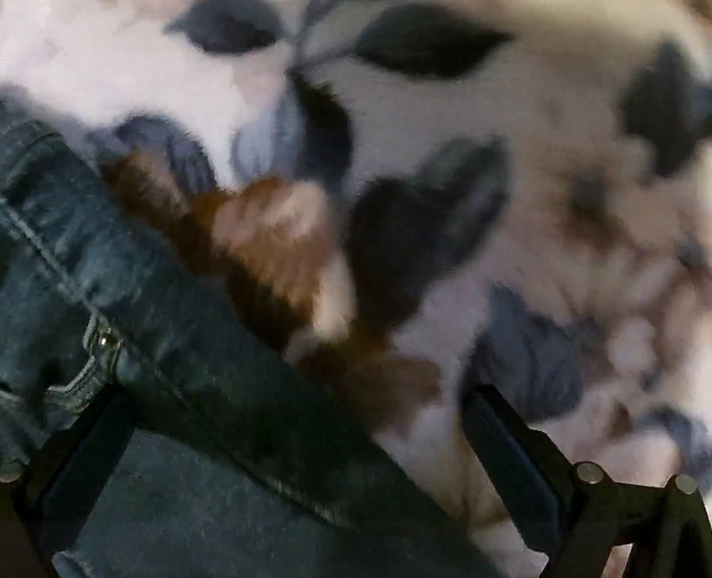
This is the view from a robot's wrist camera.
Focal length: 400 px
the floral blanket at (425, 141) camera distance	0.073 m
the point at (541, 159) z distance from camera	0.071 m
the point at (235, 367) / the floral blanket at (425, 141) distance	0.067 m
